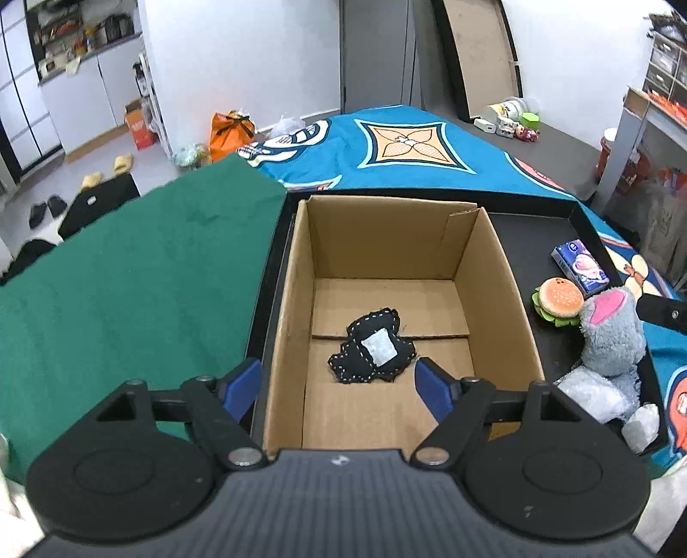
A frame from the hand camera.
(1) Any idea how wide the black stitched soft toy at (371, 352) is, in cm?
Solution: 5.8 cm
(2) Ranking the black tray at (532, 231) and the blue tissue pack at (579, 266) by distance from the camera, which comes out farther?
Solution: the black tray
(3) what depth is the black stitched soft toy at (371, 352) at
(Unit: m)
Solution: 0.240 m
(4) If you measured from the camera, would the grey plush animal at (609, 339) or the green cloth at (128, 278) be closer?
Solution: the grey plush animal
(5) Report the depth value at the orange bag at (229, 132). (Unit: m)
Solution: 1.130 m
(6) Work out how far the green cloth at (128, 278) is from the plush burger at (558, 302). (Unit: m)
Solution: 0.479 m
